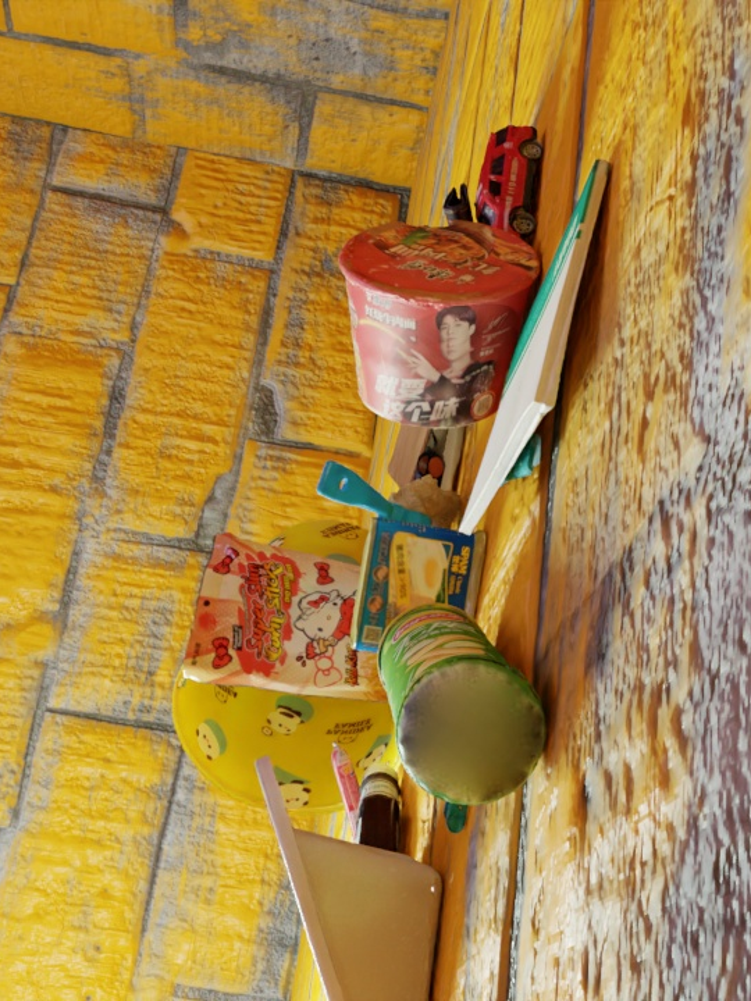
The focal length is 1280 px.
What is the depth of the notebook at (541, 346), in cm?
74.3
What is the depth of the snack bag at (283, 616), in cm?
105.1
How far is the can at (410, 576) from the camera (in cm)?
92.6
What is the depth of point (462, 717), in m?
0.655
